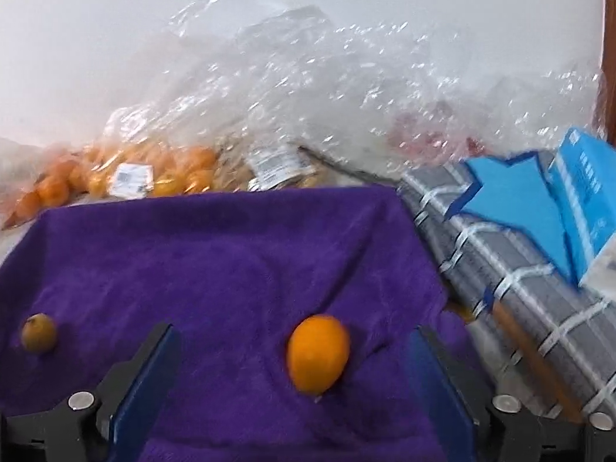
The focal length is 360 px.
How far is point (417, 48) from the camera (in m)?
0.27
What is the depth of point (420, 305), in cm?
19.1
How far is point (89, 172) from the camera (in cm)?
37.5
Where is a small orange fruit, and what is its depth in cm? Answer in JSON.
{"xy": [317, 347], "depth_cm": 17.4}
